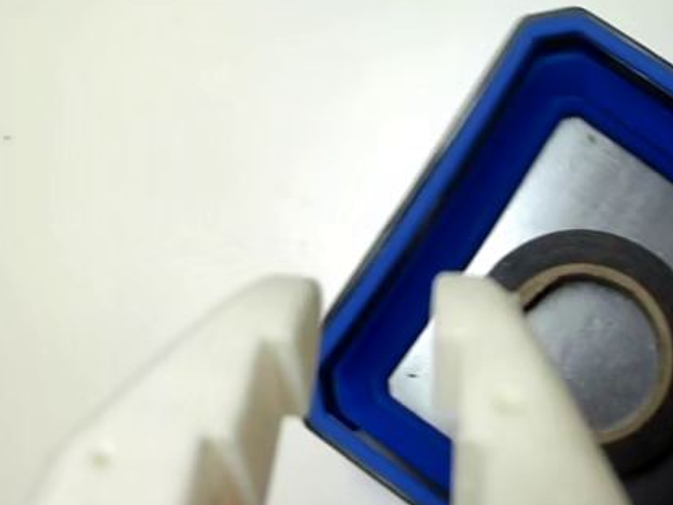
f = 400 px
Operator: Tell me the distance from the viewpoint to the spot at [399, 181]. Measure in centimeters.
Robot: 22.3cm
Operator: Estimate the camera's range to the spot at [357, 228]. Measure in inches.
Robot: 9.0in
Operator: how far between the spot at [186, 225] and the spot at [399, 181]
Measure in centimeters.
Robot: 13.2cm
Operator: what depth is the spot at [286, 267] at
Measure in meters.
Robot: 0.240m
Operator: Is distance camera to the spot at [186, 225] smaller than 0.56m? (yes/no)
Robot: yes
